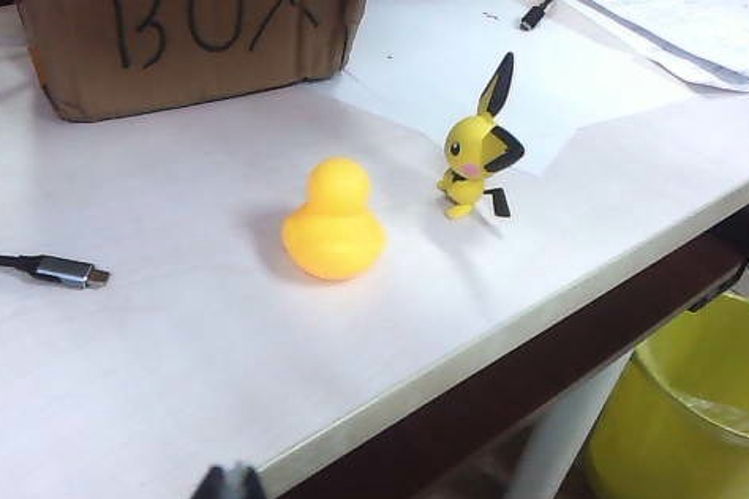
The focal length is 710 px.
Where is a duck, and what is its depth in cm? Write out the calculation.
Position in the image: (332, 237)
Edges: (312, 273), (367, 174)
Apparent size = sqrt((367 - 312)^2 + (273 - 174)^2) = 113 px
True size ≈ 4.8 cm
Distance from the camera = focal length * true size / apparent size = 710 * 4.8 / 113 = 30.2 cm
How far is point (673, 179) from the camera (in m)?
0.401
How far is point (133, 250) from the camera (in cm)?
31.5
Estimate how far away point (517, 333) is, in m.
0.311
